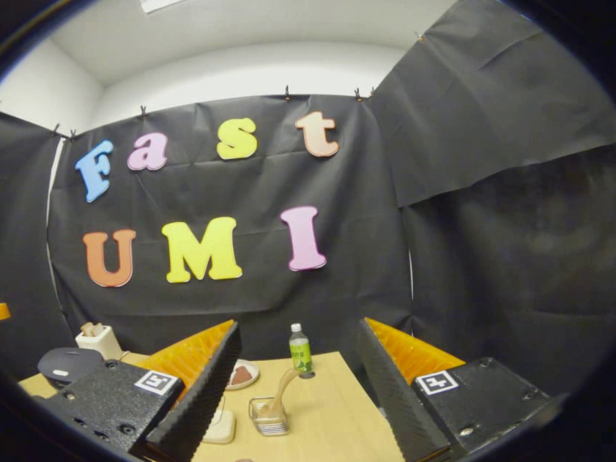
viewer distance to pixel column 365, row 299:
100 cm.
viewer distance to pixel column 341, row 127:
111 cm.
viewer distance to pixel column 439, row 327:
81 cm.
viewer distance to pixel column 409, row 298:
99 cm.
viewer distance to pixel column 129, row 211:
88 cm.
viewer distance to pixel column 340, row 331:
98 cm.
